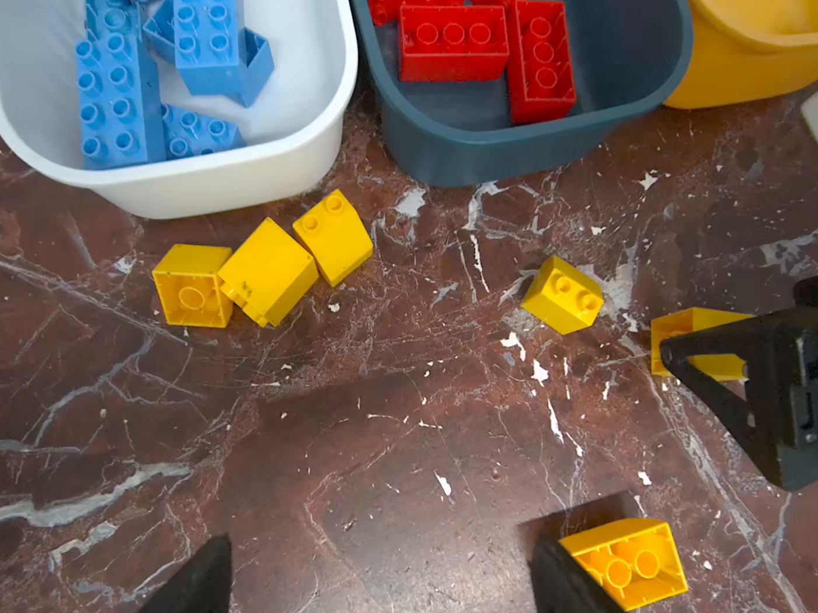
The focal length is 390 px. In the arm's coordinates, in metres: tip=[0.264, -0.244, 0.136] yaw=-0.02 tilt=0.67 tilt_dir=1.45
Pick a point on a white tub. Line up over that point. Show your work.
White tub: at (31, 22)
Where the gripper would land: (360, 479)
Offset right in the image ≈ -0.167 m
Offset up in the image ≈ 0.213 m
Image right, in the arm's axes = (cos(yaw), sin(yaw)) = (cos(-0.02), sin(-0.02)) = (1.000, -0.020)
Image up, in the arm's axes = (-sin(yaw), cos(yaw)) = (0.020, 1.000)
Move = offset right * image right + offset up * image up = -0.167 * (1.000, -0.020) + 0.213 * (0.020, 1.000) = (-0.163, 0.216) m
New position = tip + move = (0.264, -0.244) + (-0.163, 0.216) = (0.101, -0.028) m
Distance to move = sqrt((-0.163)^2 + 0.216^2) = 0.271 m
Lined up before the move (within 0.02 m)? 0.271 >= 0.02, so no
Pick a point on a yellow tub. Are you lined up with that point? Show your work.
Yellow tub: at (772, 39)
Where the gripper would land: (360, 479)
Offset right in the image ≈ 0.202 m
Offset up in the image ≈ 0.205 m
Image right, in the arm's axes = (cos(yaw), sin(yaw)) = (cos(-0.02), sin(-0.02)) = (1.000, -0.020)
Image up, in the arm's axes = (-sin(yaw), cos(yaw)) = (0.020, 1.000)
Move = offset right * image right + offset up * image up = 0.202 * (1.000, -0.020) + 0.205 * (0.020, 1.000) = (0.206, 0.201) m
New position = tip + move = (0.264, -0.244) + (0.206, 0.201) = (0.470, -0.043) m
Distance to move = sqrt(0.206^2 + 0.201^2) = 0.288 m
Lined up (within 0.02 m)? 0.288 >= 0.02, so no
